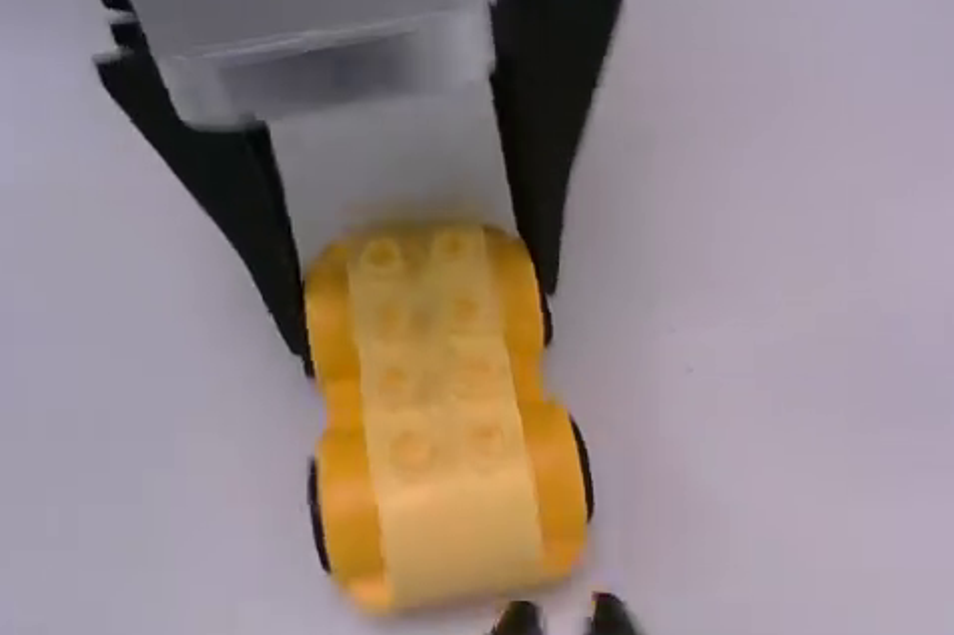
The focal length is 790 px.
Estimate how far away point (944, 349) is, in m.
0.229
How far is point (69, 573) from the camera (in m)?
0.181
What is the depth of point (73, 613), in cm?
17.6
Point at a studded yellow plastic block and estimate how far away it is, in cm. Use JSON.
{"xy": [449, 493], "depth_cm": 16.0}
